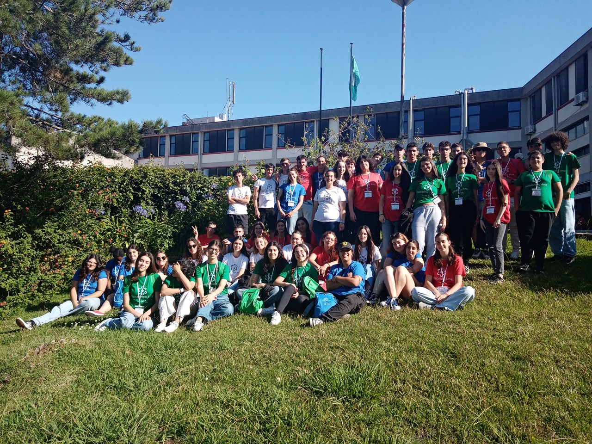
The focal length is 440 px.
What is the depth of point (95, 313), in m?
5.152
